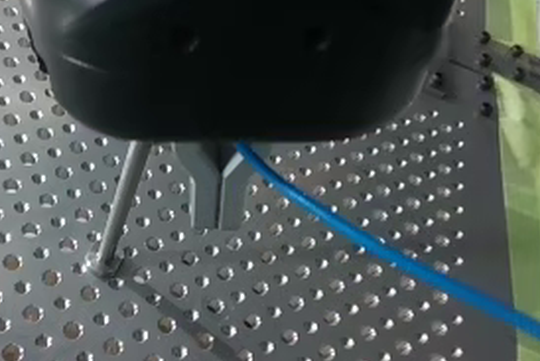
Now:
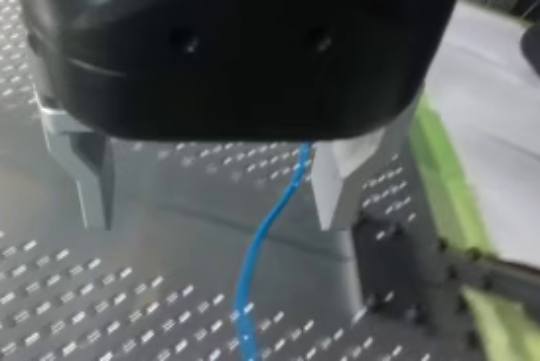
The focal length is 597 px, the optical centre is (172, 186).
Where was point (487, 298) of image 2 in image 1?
[515, 86]
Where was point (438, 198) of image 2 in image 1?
[496, 3]
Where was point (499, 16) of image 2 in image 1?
out of view
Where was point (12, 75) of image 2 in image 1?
out of view
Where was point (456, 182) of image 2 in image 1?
out of view
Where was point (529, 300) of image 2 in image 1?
out of view
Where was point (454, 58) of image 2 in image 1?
out of view
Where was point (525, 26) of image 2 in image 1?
out of view
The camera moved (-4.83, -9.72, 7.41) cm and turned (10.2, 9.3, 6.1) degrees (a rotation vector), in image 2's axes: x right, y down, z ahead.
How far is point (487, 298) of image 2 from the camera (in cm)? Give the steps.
Same point in image 1: (515, 86)
Lens distortion: small
Corrected for the turn = (515, 86) rotated by (-10.2, -9.3, -6.1) degrees = (386, 169)
Parallax in y = 169 - 298 = -129 px
Pixels from centre = 169 - 186 = -17 px
Depth = (focal length * move down - pixels from centre * move ahead) / parallax = (597 * (-9.72) - (-17) * 7.41) / (-129) = (-5802.84 - (-125.97)) / (-129) = -5676.87 / (-129) = 44.0 cm
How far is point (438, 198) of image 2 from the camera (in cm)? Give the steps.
Same point in image 1: (496, 3)
Lens distortion: small
Corrected for the turn = (496, 3) rotated by (-10.2, -9.3, -6.1) degrees = (357, 98)
Parallax in y = 98 - 198 = -100 px
Pixels from centre = 98 - 186 = -88 px
Depth = (focal length * move down - pixels from centre * move ahead) / parallax = (597 * (-9.72) - (-88) * 7.41) / (-100) = (-5802.84 - (-652.08)) / (-100) = -5150.76 / (-100) = 51.5 cm
